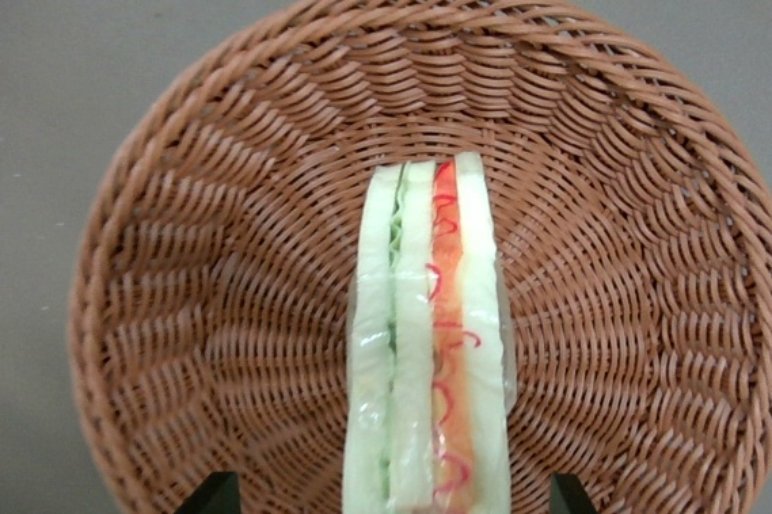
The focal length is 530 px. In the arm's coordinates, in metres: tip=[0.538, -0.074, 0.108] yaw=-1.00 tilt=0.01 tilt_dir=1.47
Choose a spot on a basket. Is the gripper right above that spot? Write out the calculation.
Basket: pixel (641, 242)
Spot straight below the gripper: (398, 482)
Offset right in the picture ≈ 0.105 m
Offset up in the picture ≈ 0.071 m
Picture right, in the arm's axes = (cos(yaw), sin(yaw)) = (cos(-1.00), sin(-1.00)) = (0.540, -0.841)
Picture up, in the arm's axes = (-sin(yaw), cos(yaw)) = (0.841, 0.540)
Move = offset right * picture right + offset up * picture up = 0.105 * (0.540, -0.841) + 0.071 * (0.841, 0.540) = (0.116, -0.050) m
Target = tip + move = (0.538, -0.074) + (0.116, -0.050) = (0.654, -0.124) m
Length of the move = sqrt(0.116^2 + (-0.050)^2) = 0.126 m
Lined up (within 0.02 m)? 0.126 >= 0.02, so no
